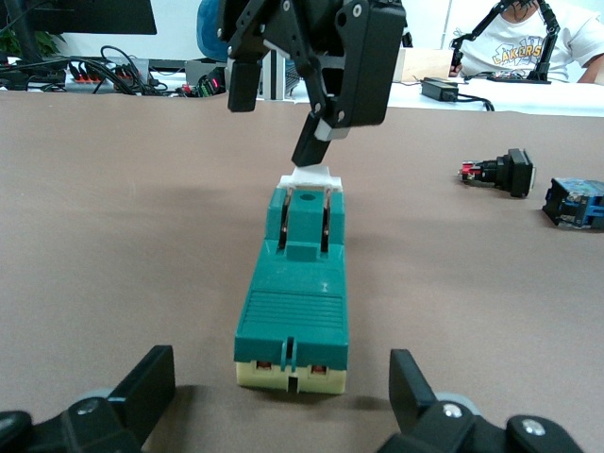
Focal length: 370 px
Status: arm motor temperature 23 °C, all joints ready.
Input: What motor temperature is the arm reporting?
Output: The arm reports a motor temperature of 23 °C.
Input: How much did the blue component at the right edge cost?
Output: Can't tell from a photo
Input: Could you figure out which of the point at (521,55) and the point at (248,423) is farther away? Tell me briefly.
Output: That would be the point at (521,55).
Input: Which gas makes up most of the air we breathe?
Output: Nitrogen
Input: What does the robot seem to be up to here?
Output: Handling parts on a table
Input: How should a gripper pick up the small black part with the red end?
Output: Grip it gently around its sturdy black body and avoid squeezing the red end.
